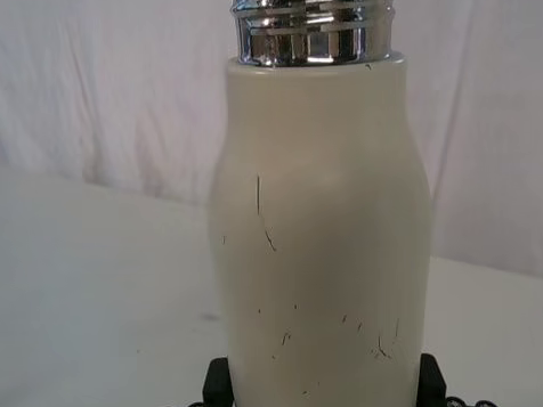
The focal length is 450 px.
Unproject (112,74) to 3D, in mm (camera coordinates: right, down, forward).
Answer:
(-220, -179, 649)

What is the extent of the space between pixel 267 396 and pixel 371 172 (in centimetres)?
7.8

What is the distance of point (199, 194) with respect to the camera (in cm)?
64.1

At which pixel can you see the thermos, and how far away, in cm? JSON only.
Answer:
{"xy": [322, 263], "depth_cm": 11.2}

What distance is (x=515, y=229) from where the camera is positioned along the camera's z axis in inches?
16.60

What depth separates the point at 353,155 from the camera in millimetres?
106

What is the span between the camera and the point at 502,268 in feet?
1.449

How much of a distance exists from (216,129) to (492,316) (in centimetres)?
39.0

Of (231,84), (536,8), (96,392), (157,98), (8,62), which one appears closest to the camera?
(231,84)

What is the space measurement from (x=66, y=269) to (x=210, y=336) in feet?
0.656

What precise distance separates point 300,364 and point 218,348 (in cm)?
21.5

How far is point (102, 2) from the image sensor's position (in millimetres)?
612

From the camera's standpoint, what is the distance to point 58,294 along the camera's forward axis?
41.5 cm

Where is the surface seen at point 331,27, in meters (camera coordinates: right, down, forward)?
(0.013, -0.039, 0.101)

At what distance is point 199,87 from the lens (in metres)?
0.571

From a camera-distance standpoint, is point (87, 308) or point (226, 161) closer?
point (226, 161)

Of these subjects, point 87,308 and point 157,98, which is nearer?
point 87,308

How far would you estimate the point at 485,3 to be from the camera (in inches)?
14.57
